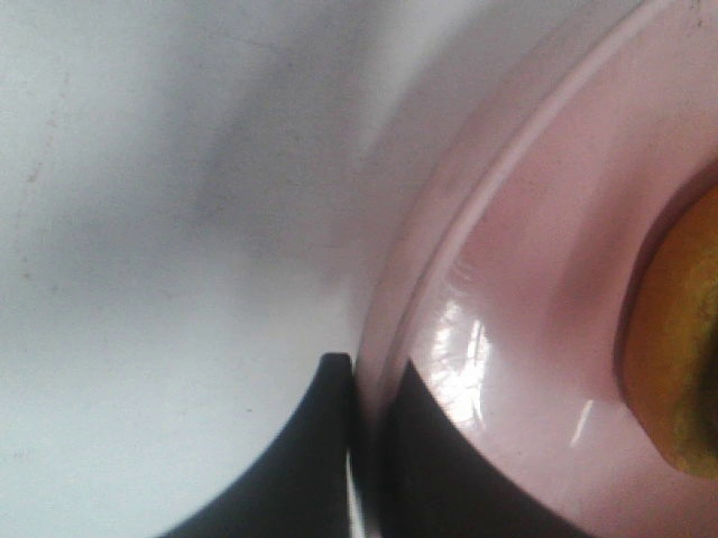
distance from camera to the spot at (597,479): 15.0 cm
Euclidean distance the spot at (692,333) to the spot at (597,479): 4.7 cm
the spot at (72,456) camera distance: 14.5 cm
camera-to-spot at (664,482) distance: 15.7 cm
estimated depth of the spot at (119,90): 11.5 cm
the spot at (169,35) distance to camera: 11.4 cm
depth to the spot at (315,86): 13.3 cm
